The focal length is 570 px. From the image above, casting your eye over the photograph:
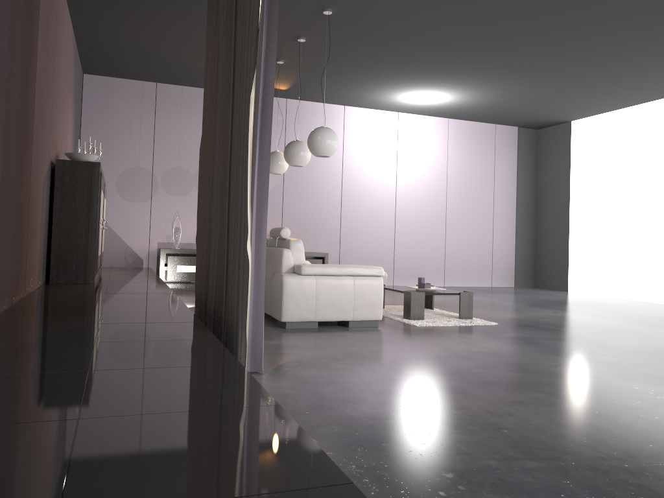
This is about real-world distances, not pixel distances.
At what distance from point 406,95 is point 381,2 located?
11.3 ft

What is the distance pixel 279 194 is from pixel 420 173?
257 centimetres

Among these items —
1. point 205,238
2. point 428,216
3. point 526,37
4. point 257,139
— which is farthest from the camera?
point 428,216

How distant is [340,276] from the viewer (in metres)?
4.96

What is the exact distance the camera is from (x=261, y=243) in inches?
124

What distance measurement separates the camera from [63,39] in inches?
215

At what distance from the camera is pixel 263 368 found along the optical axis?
3302 millimetres

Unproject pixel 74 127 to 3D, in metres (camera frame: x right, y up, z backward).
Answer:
(-3.20, 1.16, -7.14)

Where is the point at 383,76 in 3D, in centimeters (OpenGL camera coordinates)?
(70, 196, -781)

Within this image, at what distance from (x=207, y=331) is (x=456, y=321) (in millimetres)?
3302

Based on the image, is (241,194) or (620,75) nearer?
(241,194)

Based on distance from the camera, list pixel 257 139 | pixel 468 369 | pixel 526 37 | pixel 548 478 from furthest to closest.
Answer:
pixel 526 37 → pixel 468 369 → pixel 257 139 → pixel 548 478

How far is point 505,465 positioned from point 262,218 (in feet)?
5.77

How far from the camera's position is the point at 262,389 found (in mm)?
1702

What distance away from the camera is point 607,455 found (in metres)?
2.09

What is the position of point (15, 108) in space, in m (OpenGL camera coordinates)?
(-1.78, 0.63, -3.23)

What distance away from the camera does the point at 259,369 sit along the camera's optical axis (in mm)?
3148

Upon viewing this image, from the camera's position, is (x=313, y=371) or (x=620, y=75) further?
(x=620, y=75)

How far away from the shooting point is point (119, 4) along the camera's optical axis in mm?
5648

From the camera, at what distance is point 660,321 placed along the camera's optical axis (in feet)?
20.2

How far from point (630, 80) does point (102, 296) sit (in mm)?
6999

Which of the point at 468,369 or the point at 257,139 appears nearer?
the point at 257,139

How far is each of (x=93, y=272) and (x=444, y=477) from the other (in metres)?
4.07
